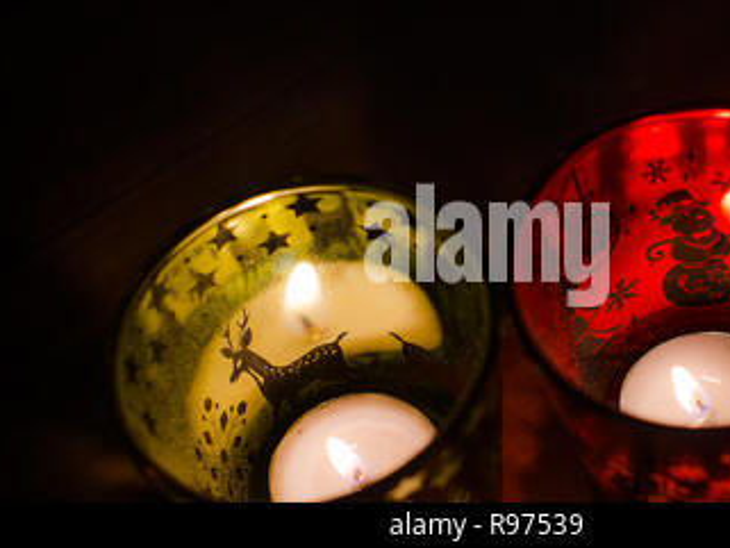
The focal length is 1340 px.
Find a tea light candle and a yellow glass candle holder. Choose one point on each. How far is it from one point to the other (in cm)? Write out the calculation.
Tea light candle: pixel (708, 383), depth ≈ 28.4 cm
Yellow glass candle holder: pixel (289, 344), depth ≈ 29.3 cm
Difference across the image ≈ 9.0 cm
Depth difference = 29.3 − 28.4 = 0.9 cm
Straight-line distance = √(difference across the image² + depth difference²) = √(9.0² + 0.9²) = 9.0 cm
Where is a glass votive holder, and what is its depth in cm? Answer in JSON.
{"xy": [717, 305], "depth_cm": 29.7}
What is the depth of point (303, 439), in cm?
29.1
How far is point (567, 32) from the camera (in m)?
0.32
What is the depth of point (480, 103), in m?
0.32
